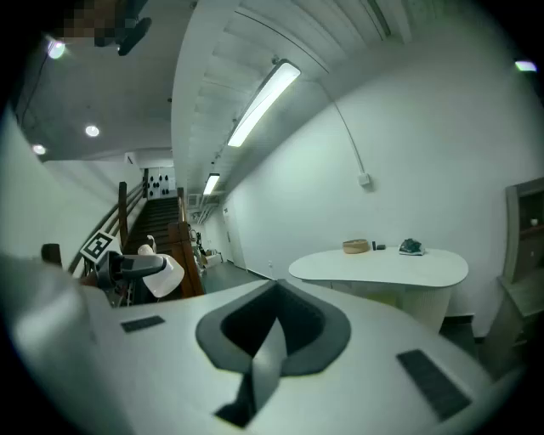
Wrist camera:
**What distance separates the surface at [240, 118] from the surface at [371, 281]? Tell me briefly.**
Somewhere around 1738 millimetres.

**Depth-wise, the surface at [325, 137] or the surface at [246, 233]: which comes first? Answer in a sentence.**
The surface at [325, 137] is the nearer one.

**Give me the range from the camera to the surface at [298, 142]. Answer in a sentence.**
The depth is 1424 millimetres.

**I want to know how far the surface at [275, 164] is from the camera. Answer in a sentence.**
It's about 1811 millimetres away.

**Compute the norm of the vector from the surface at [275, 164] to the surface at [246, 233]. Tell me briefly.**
Approximately 1739 millimetres.

